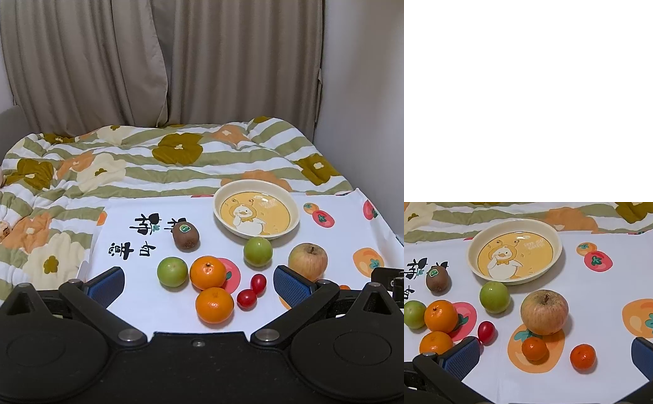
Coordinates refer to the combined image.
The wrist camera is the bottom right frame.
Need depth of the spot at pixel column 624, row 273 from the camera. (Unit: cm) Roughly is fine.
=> 45 centimeters
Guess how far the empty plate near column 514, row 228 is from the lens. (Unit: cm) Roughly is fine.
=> 55 centimeters
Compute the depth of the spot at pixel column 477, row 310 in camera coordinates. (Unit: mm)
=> 433 millimeters
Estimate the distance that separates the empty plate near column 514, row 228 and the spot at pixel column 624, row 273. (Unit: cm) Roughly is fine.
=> 28 centimeters
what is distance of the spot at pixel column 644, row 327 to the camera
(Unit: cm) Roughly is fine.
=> 37 centimeters
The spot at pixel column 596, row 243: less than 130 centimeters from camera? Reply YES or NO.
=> YES
